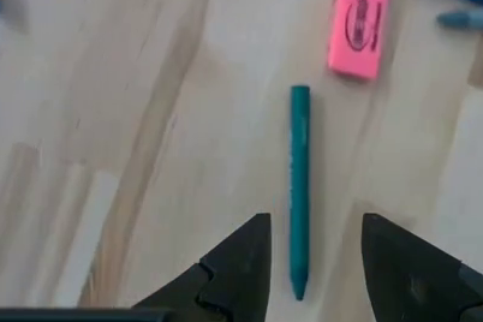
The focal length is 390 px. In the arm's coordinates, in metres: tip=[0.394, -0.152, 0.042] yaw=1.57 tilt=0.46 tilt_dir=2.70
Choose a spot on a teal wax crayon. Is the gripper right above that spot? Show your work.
Teal wax crayon: at (299, 190)
Where the gripper would land: (286, 220)
Gap right in the image ~ 0.005 m
Gap up in the image ~ 0.013 m
Image right, in the arm's axes = (cos(yaw), sin(yaw)) = (cos(1.57), sin(1.57)) = (0.001, 1.000)
Image up, in the arm's axes = (-sin(yaw), cos(yaw)) = (-1.000, 0.001)
Move = gap right * image right + gap up * image up = 0.005 * (0.001, 1.000) + 0.013 * (-1.000, 0.001) = (-0.013, 0.005) m
New position = tip + move = (0.394, -0.152) + (-0.013, 0.005) = (0.381, -0.147) m
Length of the move = sqrt((-0.013)**2 + 0.005**2) = 0.014 m
Lined up (within 0.02 m)? 0.014 < 0.02, so yes
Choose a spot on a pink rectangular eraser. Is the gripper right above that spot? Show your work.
Pink rectangular eraser: at (358, 34)
Where the gripper would land: (286, 220)
Gap right in the image ~ 0.032 m
Gap up in the image ~ 0.081 m
Image right, in the arm's axes = (cos(yaw), sin(yaw)) = (cos(1.57), sin(1.57)) = (0.001, 1.000)
Image up, in the arm's axes = (-sin(yaw), cos(yaw)) = (-1.000, 0.001)
Move = gap right * image right + gap up * image up = 0.032 * (0.001, 1.000) + 0.081 * (-1.000, 0.001) = (-0.081, 0.032) m
New position = tip + move = (0.394, -0.152) + (-0.081, 0.032) = (0.313, -0.120) m
Length of the move = sqrt((-0.081)**2 + 0.032**2) = 0.087 m
Lined up (within 0.02 m)? 0.087 >= 0.02, so no
